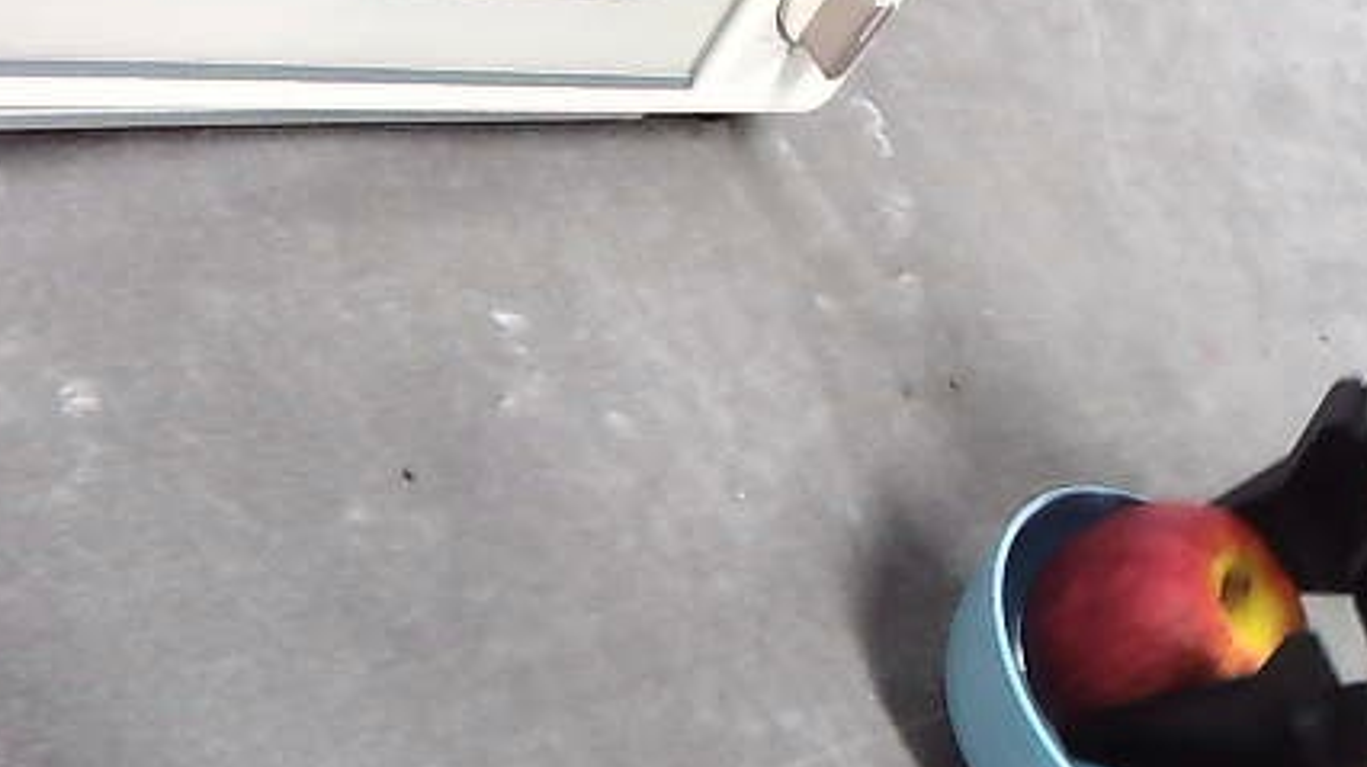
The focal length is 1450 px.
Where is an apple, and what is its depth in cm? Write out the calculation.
Pixel: (1163, 601)
Edges: (1132, 509), (1178, 689)
Apparent size = √((1178 − 1132)² + (689 − 509)²) = 186 px
Physical size ≈ 5.2 cm
Depth = focal length × physical size / apparent size = 1450 × 5.2 / 186 = 40.5 cm
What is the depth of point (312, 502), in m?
0.370
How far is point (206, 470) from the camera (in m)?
0.360
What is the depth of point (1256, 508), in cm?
40.8
